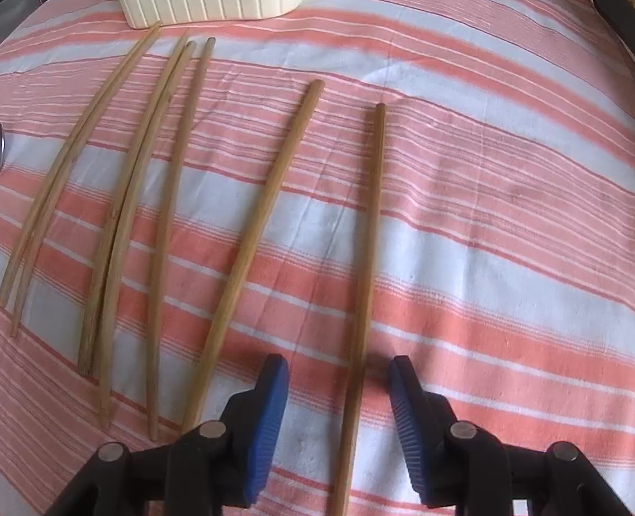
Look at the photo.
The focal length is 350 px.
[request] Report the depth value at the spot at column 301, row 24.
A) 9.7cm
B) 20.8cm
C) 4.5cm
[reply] B
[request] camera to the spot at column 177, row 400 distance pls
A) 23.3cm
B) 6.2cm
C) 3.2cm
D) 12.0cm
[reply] D
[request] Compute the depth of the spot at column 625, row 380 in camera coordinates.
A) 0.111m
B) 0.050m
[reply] A
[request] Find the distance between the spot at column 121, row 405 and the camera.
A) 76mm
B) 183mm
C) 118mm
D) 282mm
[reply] C
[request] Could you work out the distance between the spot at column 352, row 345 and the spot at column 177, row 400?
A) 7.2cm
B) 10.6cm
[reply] A
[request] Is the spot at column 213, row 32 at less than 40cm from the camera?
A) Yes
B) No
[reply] A
